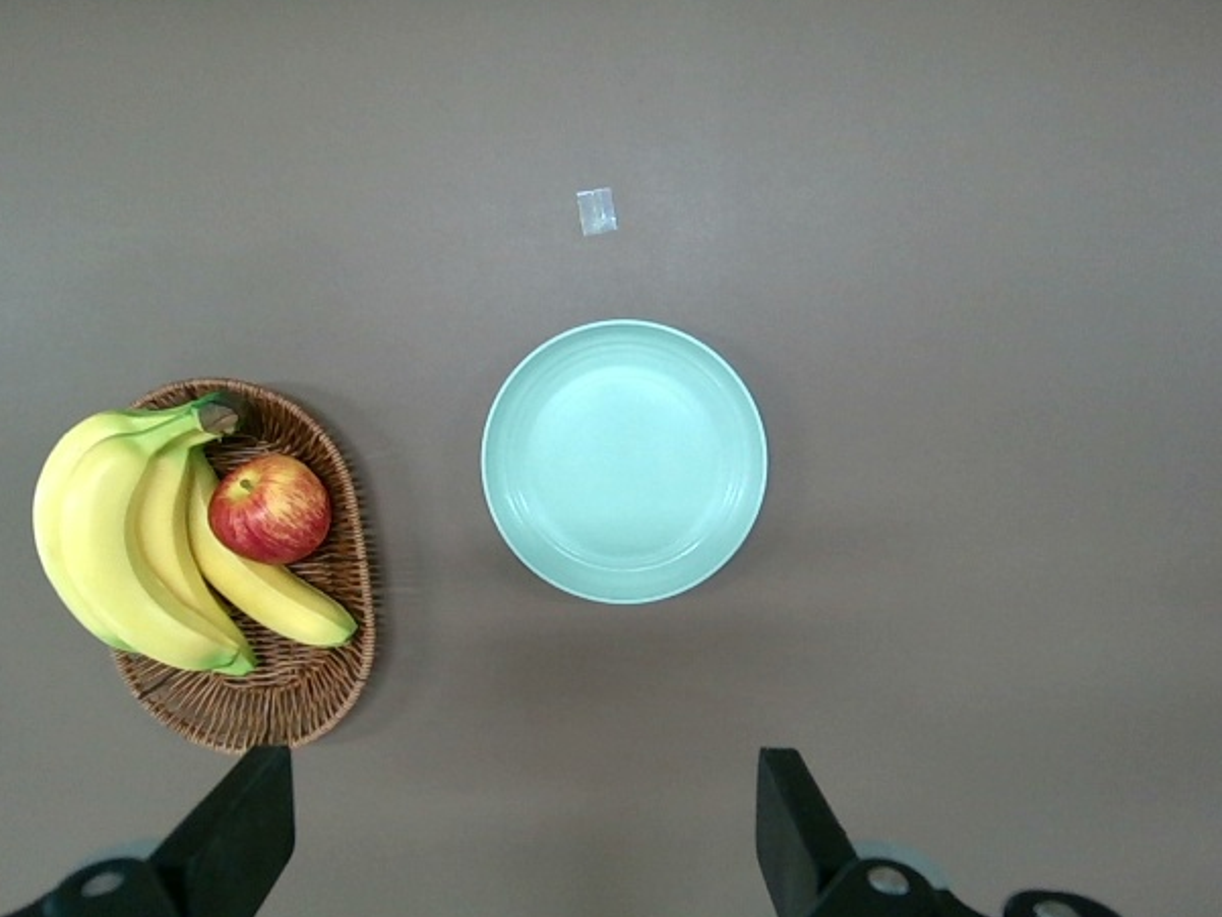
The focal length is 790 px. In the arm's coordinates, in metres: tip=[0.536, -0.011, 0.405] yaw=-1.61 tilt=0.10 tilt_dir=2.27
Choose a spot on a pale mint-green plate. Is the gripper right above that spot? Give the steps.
Pale mint-green plate: at (623, 446)
Where the gripper would land: (607, 463)
Error right in the picture: about 0.012 m
Error up in the picture: about 0.012 m
Picture right, in the arm's axes = (cos(yaw), sin(yaw)) = (cos(-1.61), sin(-1.61)) = (-0.039, -0.999)
Picture up, in the arm's axes = (-sin(yaw), cos(yaw)) = (0.999, -0.039)
Move = error right * picture right + error up * picture up = 0.012 * (-0.039, -0.999) + 0.012 * (0.999, -0.039) = (0.012, -0.012) m
Goal = tip + move = (0.536, -0.011) + (0.012, -0.012) = (0.548, -0.023) m
Length of the move = sqrt(0.012^2 + (-0.012)^2) = 0.017 m
Lined up (within 0.02 m)? 0.017 < 0.02, so yes
